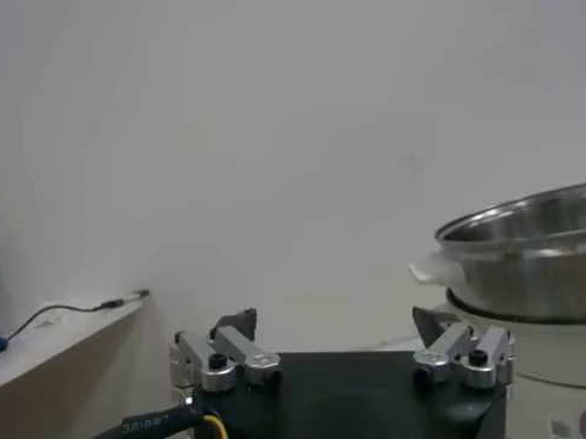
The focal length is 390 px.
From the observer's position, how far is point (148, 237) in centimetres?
76.2

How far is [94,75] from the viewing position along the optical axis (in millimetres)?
751

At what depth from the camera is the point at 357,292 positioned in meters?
0.725

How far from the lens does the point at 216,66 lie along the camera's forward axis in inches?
28.58

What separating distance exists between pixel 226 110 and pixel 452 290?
0.510m

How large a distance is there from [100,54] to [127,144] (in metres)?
0.172

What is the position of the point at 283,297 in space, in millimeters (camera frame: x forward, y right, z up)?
(741, -17, -147)

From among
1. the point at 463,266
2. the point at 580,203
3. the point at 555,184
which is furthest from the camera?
the point at 555,184

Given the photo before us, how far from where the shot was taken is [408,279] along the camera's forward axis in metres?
0.714

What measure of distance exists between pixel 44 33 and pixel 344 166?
0.610 m

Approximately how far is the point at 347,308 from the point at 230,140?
1.248 ft

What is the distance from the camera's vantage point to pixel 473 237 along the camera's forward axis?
0.509 m

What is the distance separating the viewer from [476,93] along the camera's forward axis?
679 millimetres

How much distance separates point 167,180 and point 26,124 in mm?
294

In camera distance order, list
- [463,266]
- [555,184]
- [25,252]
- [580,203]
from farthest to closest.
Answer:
1. [25,252]
2. [555,184]
3. [580,203]
4. [463,266]

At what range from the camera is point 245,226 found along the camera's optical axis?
2.430ft

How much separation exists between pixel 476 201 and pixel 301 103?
1.196 ft

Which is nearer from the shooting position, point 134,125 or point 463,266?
point 463,266

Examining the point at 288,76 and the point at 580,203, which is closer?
the point at 580,203

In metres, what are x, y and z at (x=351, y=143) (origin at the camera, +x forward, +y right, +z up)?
(0.709, 0.107, 0.137)

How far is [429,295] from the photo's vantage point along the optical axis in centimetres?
71.2

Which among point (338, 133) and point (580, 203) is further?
point (338, 133)

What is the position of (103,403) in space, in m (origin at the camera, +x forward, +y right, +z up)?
(0.790, -0.375, -0.366)
